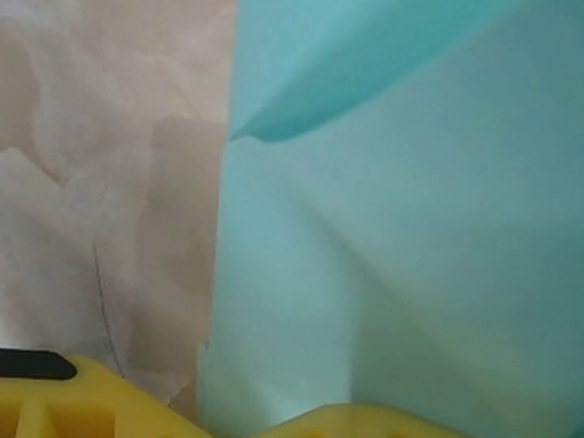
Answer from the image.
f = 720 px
**Estimate the camera's range to the spot at (24, 57).**
124 millimetres

**In three-dimensional space, how far apart are the spot at (24, 57) and the spot at (218, 398)?**
66 millimetres

**How far away does the spot at (325, 349) sit from the point where this was shot?**
93 millimetres

**Work out how far the spot at (234, 90) is from the camera's viewpoint.**
90 millimetres

**Tell me how far into the scene the spot at (581, 230) sits, measured from the camera.**
62 millimetres

